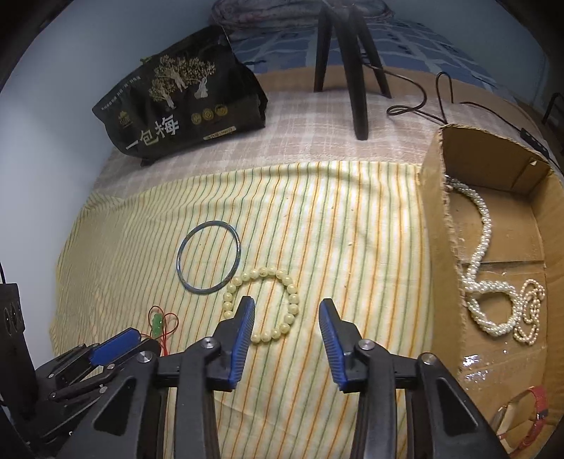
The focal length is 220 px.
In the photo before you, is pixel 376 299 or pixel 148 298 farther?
pixel 148 298

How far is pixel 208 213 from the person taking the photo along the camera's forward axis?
20.8cm

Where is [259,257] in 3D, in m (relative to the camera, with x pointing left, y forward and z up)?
(0.020, 0.177, -0.010)

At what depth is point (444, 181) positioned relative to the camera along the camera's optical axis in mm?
94

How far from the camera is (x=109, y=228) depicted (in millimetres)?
254

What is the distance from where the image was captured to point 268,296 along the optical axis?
6.44 inches

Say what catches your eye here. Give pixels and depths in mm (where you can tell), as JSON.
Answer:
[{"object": "cable", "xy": [417, 107]}, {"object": "red watch", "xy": [529, 420]}, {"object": "cardboard box", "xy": [432, 197], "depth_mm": 117}, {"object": "black printed bag", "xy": [179, 105], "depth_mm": 207}, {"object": "cream bead bracelet", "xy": [262, 304]}, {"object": "tripod", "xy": [352, 63]}]

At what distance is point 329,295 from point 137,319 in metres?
0.20

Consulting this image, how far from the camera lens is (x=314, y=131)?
222 mm

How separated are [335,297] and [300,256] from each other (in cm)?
4.2

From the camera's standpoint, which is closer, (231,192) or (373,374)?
(373,374)

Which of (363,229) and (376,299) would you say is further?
(363,229)

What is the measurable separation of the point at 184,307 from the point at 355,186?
18.6 centimetres

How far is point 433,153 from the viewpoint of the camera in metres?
0.12

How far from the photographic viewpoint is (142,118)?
0.21 meters

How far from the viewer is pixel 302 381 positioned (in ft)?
0.43

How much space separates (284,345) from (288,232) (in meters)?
0.09

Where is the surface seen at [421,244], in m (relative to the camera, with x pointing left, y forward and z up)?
(-0.108, 0.145, 0.001)
